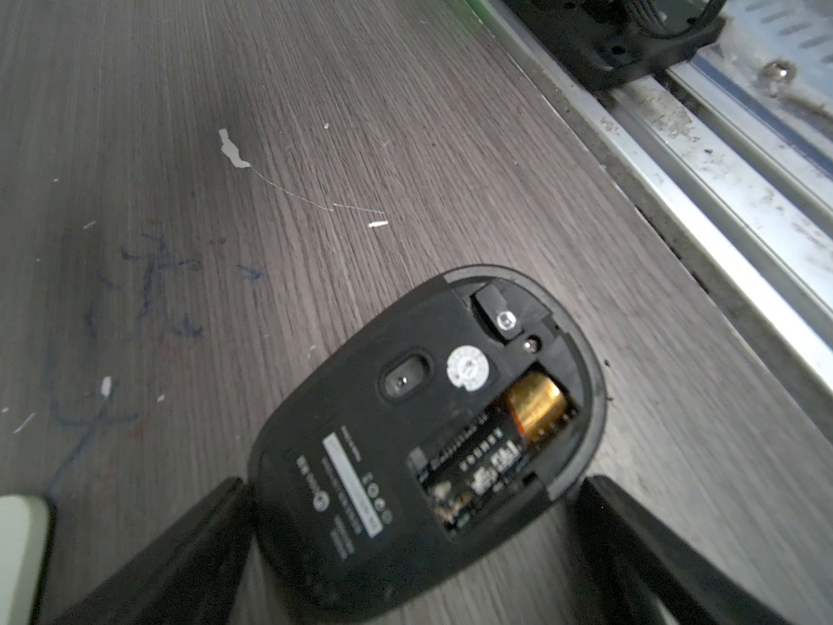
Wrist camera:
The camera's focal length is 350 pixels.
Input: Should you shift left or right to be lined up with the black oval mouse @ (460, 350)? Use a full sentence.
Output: The side of the gripper that the black oval mouse @ (460, 350) is on is the right.
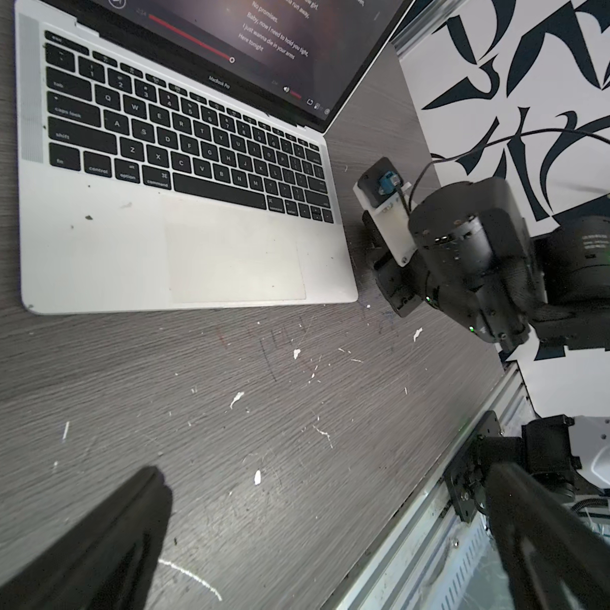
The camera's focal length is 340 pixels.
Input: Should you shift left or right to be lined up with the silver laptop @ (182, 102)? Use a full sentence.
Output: The side of the gripper that the silver laptop @ (182, 102) is on is the left.
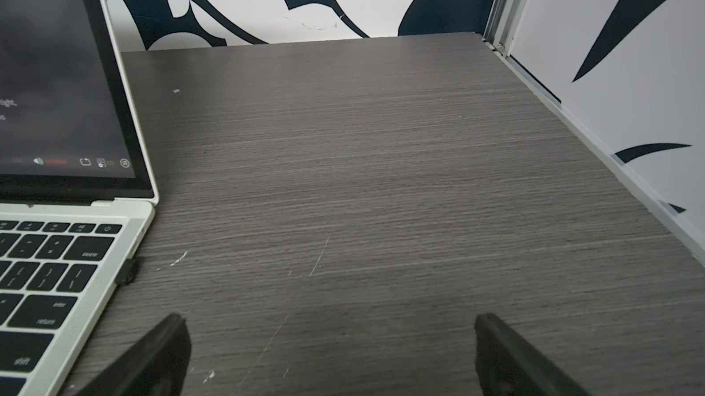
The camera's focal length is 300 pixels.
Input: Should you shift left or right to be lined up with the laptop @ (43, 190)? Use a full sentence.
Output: The side of the gripper that the laptop @ (43, 190) is on is the left.
